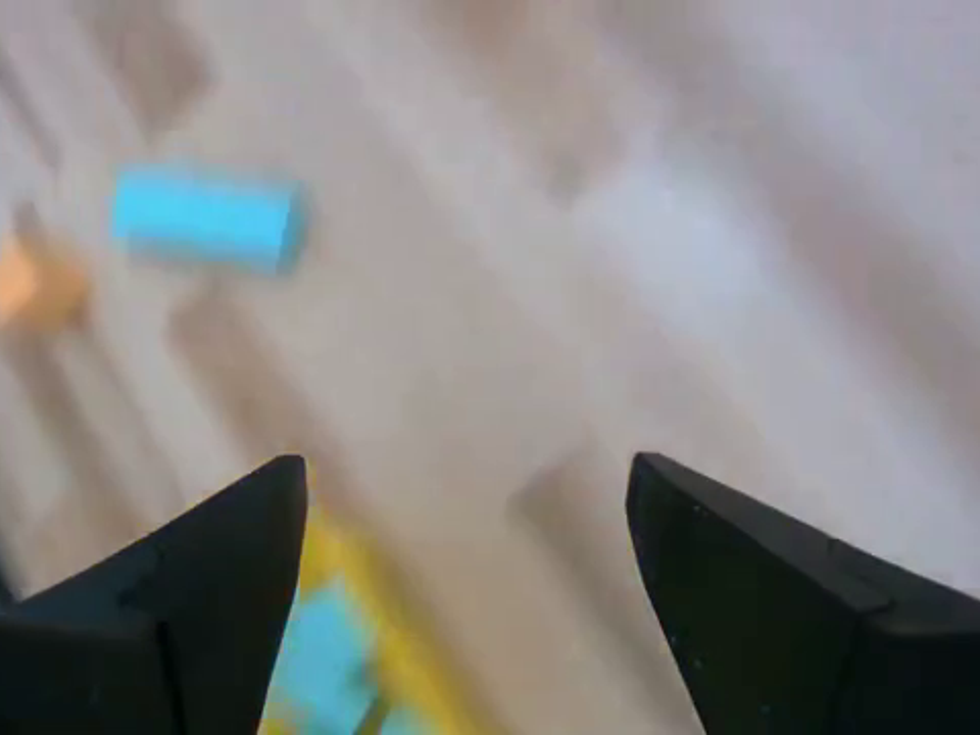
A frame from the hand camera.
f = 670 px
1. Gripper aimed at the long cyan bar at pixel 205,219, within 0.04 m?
no
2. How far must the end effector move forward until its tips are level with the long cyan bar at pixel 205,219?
19.6 cm
